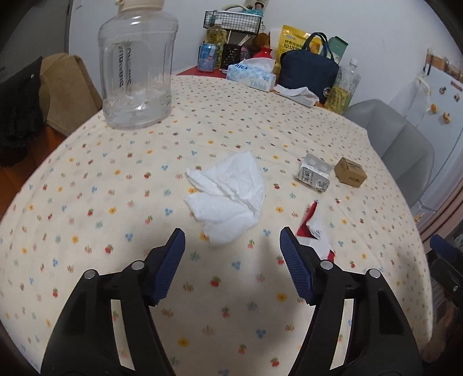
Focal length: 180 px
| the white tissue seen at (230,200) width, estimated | 7.2 cm |
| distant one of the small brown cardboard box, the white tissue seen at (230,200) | the small brown cardboard box |
